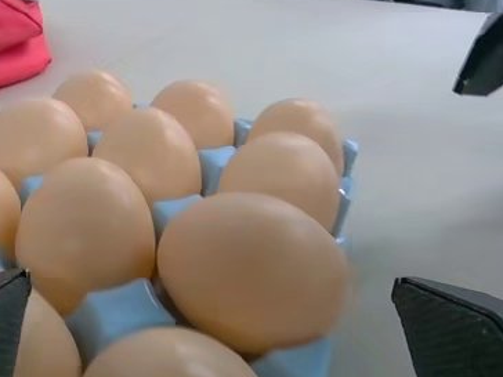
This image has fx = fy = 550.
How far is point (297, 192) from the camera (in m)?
0.167
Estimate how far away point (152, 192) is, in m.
0.172
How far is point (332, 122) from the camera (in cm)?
21.1
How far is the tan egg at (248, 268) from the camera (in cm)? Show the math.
Actual size ≈ 4.8 cm
Endpoints: (170, 223), (336, 319)
Size in the image = sqrt((336 - 170)^2 + (319 - 223)^2) = 192 px
Depth = focal length * actual size / size in the image = 550 * 4.8 / 192 = 13.8 cm
